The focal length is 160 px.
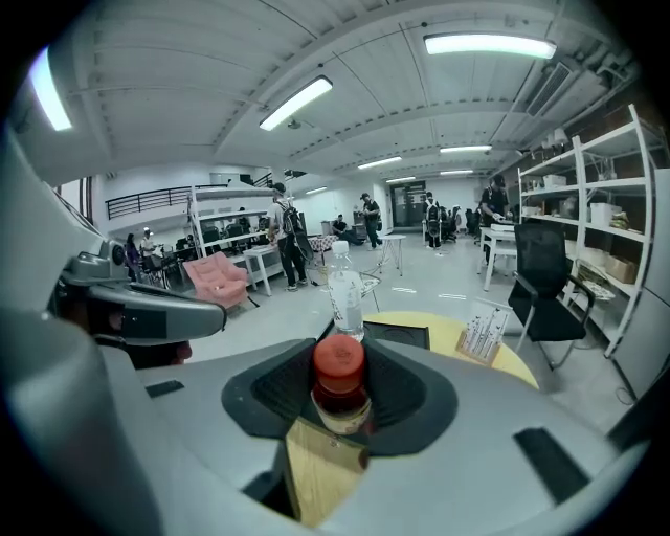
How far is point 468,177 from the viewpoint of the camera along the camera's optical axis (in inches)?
168.03

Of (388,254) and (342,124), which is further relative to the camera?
(388,254)

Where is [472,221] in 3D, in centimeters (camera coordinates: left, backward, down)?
(-488.0, -465.5, -146.4)

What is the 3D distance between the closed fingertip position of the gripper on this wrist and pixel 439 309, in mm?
1948

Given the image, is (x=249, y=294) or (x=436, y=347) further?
(x=249, y=294)

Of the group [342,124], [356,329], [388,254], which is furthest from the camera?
[388,254]

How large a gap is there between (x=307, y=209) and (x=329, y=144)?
276.4 cm

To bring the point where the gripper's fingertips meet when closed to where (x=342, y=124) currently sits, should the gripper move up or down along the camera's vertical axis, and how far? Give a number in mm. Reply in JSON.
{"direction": "up", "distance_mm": 2718}

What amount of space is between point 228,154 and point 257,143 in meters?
0.677

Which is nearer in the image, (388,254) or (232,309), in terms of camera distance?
(232,309)

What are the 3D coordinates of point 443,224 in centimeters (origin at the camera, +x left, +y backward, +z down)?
(-347.3, -463.0, -123.1)

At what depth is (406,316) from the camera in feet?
1.587

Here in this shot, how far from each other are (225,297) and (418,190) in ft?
19.869

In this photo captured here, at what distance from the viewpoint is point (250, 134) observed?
7.463ft

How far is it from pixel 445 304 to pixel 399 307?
0.570m

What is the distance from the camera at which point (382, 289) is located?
226.9 centimetres

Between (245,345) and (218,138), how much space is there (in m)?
3.473

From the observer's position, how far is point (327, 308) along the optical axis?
6.401ft

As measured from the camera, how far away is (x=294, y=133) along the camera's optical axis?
260.2 cm

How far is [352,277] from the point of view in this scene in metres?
0.285

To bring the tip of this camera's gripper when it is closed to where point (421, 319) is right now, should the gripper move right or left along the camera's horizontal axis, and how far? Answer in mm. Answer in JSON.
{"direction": "right", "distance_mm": 271}

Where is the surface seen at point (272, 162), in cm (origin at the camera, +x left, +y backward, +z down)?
(167.3, -340.3, -248.0)

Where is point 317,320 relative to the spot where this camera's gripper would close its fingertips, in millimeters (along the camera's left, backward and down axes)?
(240, -1623, 631)

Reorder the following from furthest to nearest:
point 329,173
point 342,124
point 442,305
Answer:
point 329,173
point 342,124
point 442,305

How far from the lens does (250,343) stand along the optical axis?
4.574 ft

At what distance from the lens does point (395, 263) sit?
3.283m

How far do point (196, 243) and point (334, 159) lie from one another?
13.703ft
